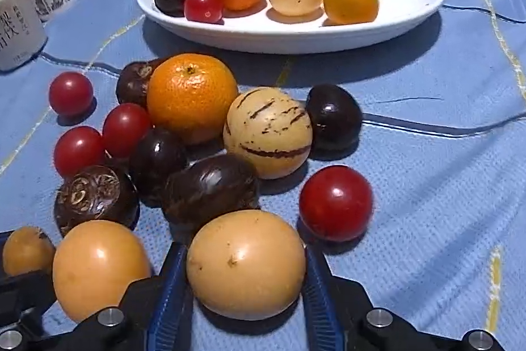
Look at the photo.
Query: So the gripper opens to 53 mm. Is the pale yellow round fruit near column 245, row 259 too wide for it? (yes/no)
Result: no
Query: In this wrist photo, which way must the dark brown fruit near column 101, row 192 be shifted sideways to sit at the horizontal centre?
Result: right
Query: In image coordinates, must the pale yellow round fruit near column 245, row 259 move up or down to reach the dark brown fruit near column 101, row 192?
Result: up
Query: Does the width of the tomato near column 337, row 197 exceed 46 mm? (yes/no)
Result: no
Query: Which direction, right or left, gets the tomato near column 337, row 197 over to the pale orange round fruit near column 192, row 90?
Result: left
